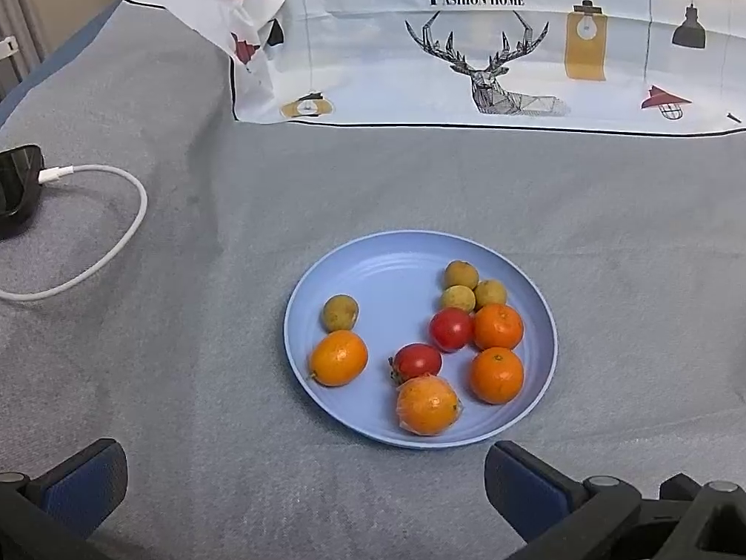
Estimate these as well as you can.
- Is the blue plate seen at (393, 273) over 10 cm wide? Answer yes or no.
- Yes
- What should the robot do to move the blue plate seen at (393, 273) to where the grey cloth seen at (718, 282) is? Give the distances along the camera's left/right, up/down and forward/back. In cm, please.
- 30.7 cm to the right / 0.4 cm down / 3.0 cm back
